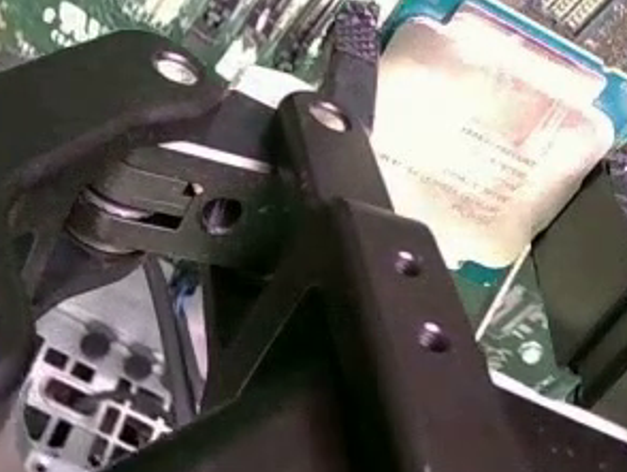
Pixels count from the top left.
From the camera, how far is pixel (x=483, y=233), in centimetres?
Close to 15.6 centimetres.
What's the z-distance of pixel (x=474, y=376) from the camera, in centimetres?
Its depth is about 7.6 centimetres.
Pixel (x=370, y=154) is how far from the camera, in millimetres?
107 millimetres from the camera.
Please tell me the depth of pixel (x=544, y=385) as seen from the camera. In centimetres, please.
About 28.2 centimetres.
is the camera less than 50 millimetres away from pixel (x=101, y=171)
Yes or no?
No.
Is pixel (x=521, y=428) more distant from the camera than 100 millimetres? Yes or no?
No.
